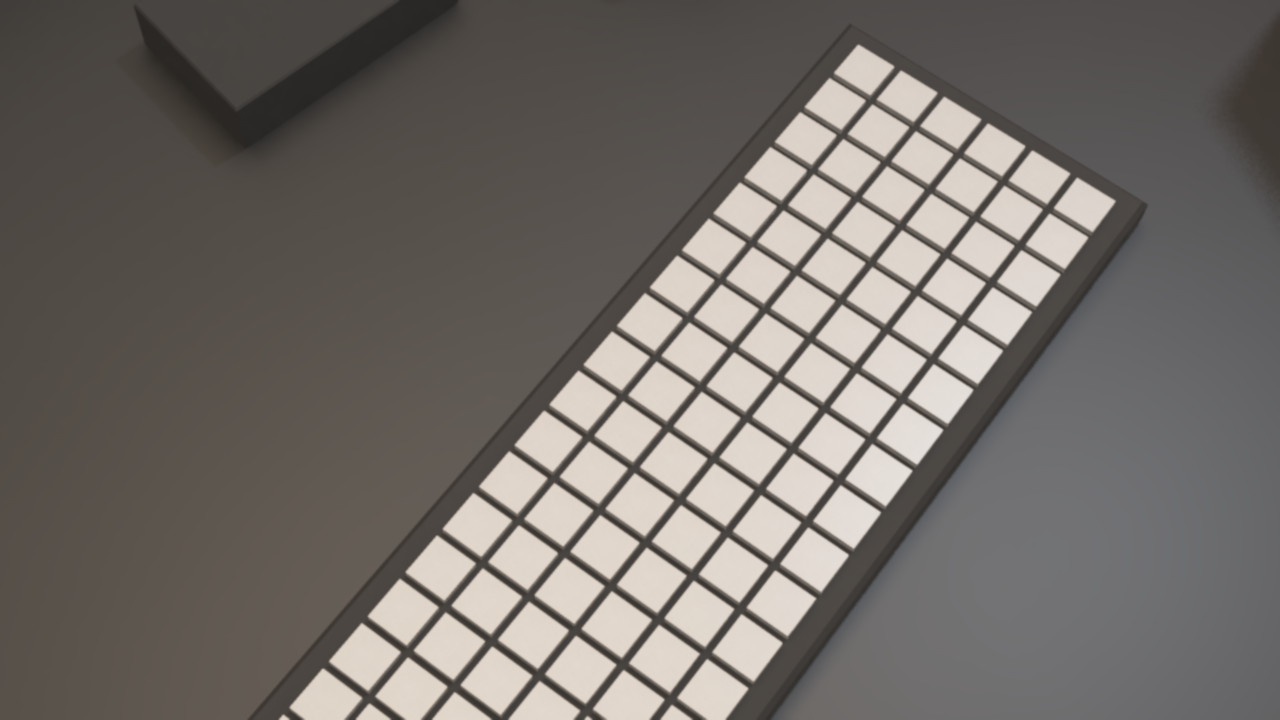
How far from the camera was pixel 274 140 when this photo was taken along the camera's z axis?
785 millimetres

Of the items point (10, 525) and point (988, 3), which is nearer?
point (10, 525)

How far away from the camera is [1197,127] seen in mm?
800

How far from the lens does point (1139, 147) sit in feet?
2.610

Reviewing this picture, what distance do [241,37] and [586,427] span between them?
197 mm

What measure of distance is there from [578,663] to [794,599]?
7.3cm

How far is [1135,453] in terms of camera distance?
29.03 inches

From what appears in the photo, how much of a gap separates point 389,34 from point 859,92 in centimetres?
17.6

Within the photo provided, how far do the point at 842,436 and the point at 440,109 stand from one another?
0.200 m

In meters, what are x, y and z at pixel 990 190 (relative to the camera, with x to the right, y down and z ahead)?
(0.125, -0.061, 0.765)

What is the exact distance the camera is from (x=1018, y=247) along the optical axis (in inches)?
29.83

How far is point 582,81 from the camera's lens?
2.629 ft

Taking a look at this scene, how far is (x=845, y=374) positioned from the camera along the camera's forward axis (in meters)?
0.729

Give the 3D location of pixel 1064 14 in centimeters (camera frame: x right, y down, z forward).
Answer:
(16.3, -13.3, 82.2)

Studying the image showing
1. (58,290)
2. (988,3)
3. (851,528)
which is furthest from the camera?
(988,3)

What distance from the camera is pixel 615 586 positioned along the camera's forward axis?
2.277ft

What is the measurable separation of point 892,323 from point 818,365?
0.107 feet

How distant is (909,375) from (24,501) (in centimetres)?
30.2

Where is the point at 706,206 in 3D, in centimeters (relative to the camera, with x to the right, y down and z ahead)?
(2.4, -5.5, 76.1)

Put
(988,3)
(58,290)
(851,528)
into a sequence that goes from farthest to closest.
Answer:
(988,3)
(58,290)
(851,528)

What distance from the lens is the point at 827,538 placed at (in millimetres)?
704

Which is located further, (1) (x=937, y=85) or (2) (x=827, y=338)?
(1) (x=937, y=85)
